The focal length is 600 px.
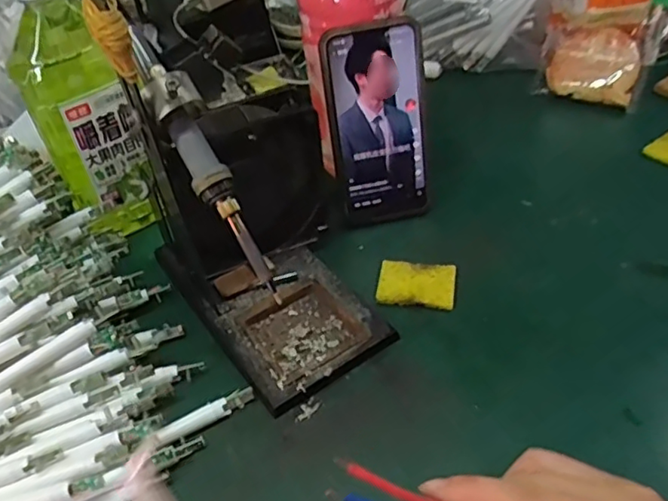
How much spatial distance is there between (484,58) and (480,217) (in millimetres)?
260

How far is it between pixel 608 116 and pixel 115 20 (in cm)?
49.1

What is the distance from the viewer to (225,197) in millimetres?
344

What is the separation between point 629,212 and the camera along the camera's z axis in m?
0.515

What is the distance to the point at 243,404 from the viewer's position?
38.6 cm

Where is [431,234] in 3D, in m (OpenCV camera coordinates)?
(0.080, -0.013, 0.495)

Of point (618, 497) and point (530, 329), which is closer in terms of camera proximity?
point (618, 497)

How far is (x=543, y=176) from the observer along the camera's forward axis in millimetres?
567

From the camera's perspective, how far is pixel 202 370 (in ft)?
1.345

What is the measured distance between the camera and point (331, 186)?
492 mm

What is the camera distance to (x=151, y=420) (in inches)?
14.25

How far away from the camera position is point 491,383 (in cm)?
39.3

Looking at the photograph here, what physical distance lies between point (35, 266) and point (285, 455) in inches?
8.91

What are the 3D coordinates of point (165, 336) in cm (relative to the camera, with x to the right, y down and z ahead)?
(-12.4, 6.3, 43.3)

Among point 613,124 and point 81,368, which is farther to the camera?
point 613,124

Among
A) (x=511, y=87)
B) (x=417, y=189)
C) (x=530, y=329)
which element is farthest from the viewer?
(x=511, y=87)

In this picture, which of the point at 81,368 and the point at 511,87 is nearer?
the point at 81,368

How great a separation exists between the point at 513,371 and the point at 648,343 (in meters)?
0.092

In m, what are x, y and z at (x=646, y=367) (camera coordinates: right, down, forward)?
(0.200, 0.075, 0.393)

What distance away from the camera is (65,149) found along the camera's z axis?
0.461 meters

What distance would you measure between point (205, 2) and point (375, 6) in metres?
0.305

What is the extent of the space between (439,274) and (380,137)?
0.394ft

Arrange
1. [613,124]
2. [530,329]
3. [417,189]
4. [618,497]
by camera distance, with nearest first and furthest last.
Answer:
[618,497]
[530,329]
[417,189]
[613,124]
